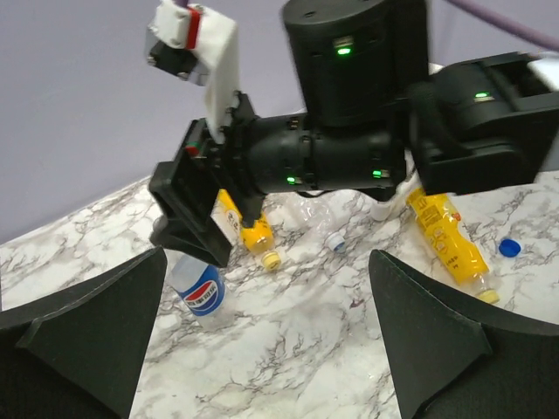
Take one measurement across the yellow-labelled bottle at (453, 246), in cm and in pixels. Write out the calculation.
Physical size ≈ 5.2 cm
Edges: (438, 255), (468, 239)
Apparent size = √((468 - 438)² + (255 - 239)²) = 34 px
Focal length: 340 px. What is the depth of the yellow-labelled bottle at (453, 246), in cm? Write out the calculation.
Distance = focal length × physical size / apparent size = 340 × 5.2 / 34 = 52.0 cm
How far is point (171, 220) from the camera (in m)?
0.253
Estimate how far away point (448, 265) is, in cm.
54.5
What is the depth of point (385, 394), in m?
0.461
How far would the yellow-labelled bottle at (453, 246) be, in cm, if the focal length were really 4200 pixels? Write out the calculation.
Distance = focal length × physical size / apparent size = 4200 × 5.2 / 34 = 642.4 cm
